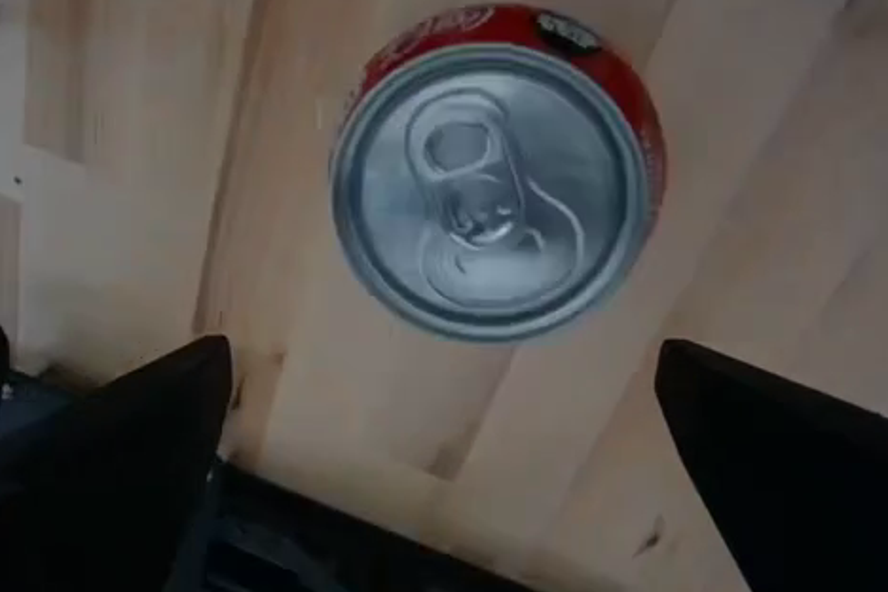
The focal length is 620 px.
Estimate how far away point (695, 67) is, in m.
0.198
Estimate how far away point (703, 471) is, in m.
0.094
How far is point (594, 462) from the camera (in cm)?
25.9
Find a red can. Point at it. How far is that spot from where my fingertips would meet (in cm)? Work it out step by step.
Where the fingertips would meet: at (450, 370), depth ~ 11.0 cm
Red can: at (498, 167), depth ~ 10.2 cm
Ahead = object depth - fingertip depth = 10.2 - 11.0 = -0.8 cm
Right of the fingertips ~ 0.7 cm
Down from the fingertips ~ -3.5 cm
Total distance = sqrt(ahead**2 + right**2 + down**2) = sqrt((-0.8)**2 + 0.7**2 + (-3.5)**2) = 3.7 cm
